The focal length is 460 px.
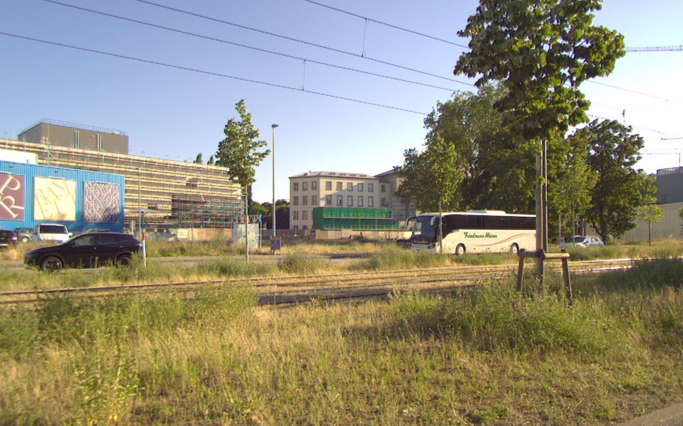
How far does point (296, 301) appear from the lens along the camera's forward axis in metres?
8.88

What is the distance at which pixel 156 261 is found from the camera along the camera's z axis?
47.3ft

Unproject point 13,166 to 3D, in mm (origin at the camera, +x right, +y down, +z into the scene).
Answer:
(-32764, -4462, 44353)

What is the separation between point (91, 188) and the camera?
51.3 meters

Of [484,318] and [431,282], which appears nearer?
[484,318]

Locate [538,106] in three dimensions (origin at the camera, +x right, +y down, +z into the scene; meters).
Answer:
(2.77, -1.45, 6.79)

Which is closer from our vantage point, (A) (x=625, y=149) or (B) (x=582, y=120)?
(B) (x=582, y=120)

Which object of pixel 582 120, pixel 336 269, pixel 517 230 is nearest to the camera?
pixel 582 120

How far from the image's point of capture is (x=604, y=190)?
61911mm

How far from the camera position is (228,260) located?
14.8m

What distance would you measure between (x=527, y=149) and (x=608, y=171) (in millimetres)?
60584

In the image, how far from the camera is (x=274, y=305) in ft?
27.8

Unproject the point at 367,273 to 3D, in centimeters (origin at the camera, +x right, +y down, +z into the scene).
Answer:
(80, 184, 1463)

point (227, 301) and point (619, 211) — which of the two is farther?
point (619, 211)

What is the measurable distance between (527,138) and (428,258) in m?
12.4

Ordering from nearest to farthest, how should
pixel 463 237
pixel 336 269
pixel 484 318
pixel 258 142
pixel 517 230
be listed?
pixel 484 318 → pixel 336 269 → pixel 258 142 → pixel 463 237 → pixel 517 230

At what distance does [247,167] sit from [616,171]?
57.0 meters

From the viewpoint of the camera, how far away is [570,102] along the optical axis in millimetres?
6833

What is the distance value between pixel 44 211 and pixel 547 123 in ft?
172

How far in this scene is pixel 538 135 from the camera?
6.92m

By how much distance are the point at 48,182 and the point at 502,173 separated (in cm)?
4632

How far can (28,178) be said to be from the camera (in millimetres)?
45595

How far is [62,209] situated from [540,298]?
53346mm
